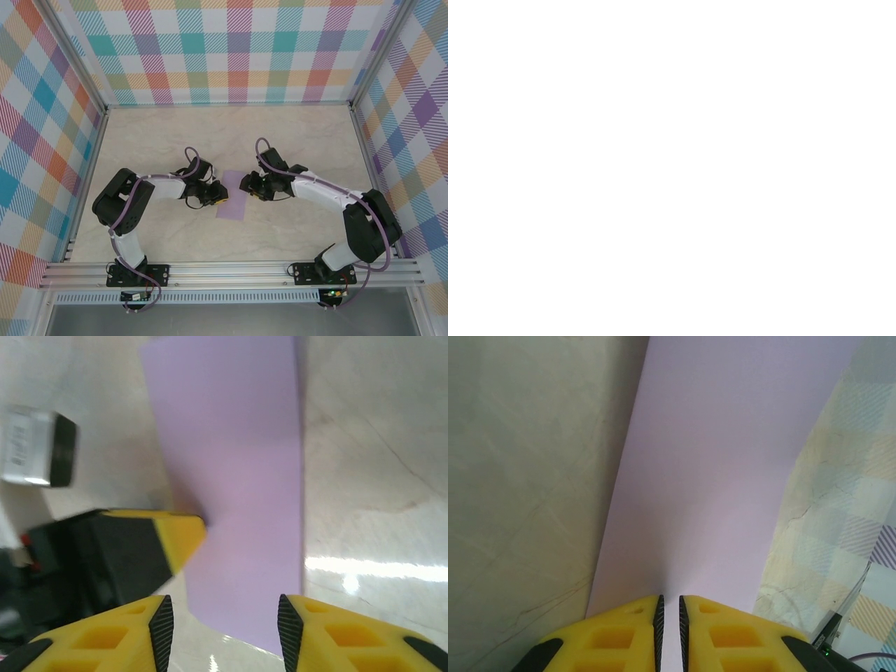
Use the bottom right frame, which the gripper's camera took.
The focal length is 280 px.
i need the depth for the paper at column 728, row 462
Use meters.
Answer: 0.095 meters from the camera.
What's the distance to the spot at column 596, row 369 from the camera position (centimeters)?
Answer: Maybe 5.4 centimeters.
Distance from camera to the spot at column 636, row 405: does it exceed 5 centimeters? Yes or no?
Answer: Yes.
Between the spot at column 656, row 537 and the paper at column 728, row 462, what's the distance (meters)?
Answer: ~0.037 meters
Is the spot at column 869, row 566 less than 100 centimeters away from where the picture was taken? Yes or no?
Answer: Yes.
